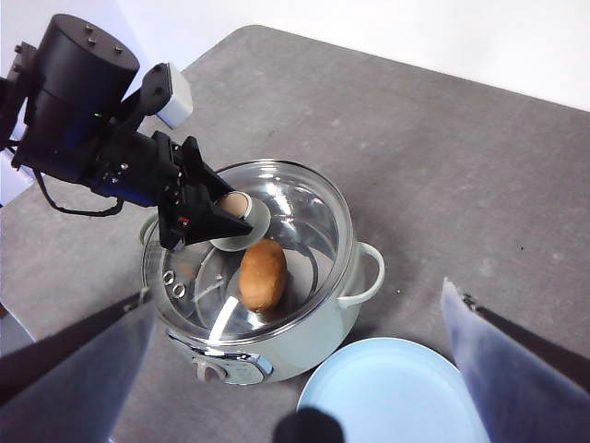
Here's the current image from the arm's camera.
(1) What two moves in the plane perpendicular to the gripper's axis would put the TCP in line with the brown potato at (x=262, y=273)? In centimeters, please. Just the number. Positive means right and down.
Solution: (-4.5, 15.5)
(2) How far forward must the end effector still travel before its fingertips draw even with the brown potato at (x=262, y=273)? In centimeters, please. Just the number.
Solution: 30.2
